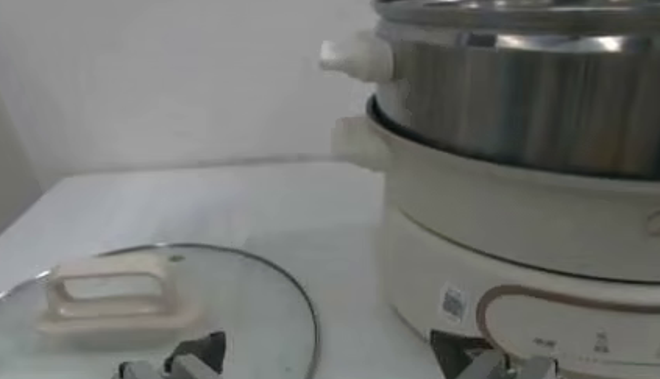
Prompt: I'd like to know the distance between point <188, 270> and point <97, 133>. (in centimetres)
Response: 33.1 centimetres

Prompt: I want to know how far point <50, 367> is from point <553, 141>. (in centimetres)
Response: 35.0 centimetres

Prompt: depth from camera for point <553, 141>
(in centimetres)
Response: 24.5 centimetres

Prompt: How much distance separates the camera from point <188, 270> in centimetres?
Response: 45.5 centimetres

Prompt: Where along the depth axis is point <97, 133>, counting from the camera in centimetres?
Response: 68.3 centimetres

